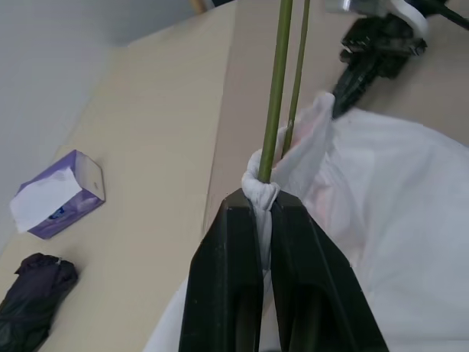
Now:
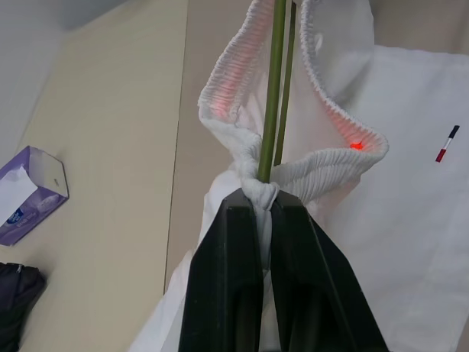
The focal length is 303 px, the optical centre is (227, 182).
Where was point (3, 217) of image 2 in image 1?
[47, 213]
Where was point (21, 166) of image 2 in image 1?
[68, 168]
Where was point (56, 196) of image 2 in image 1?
[95, 199]
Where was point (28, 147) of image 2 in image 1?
[75, 151]
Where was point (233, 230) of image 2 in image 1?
on the gripper
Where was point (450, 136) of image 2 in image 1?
out of view
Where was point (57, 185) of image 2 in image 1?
[96, 189]
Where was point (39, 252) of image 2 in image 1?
[74, 248]
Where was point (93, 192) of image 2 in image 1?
[129, 199]
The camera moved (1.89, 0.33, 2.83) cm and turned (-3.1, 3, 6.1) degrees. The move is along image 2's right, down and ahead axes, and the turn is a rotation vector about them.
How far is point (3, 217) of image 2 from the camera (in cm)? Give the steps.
In image 1: (47, 213)
Lens distortion: small
Corrected for the turn = (47, 213) rotated by (3.1, -3, -6.1) degrees = (30, 218)
Parallax in x = 30 - 3 = 27 px
Pixels from centre = 30 - 227 = -197 px
Depth = (focal length × move right - pixels from centre × move ahead) / parallax = (303 × 1.89 - (-197) × 2.83) / 27 = (572.67 - (-557.51)) / 27 = 1130.18 / 27 = 41.9 cm
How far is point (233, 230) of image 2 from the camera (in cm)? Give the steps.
In image 1: it moves with the camera, so can't triangulate
Depth by eye ≈ 6.9 cm
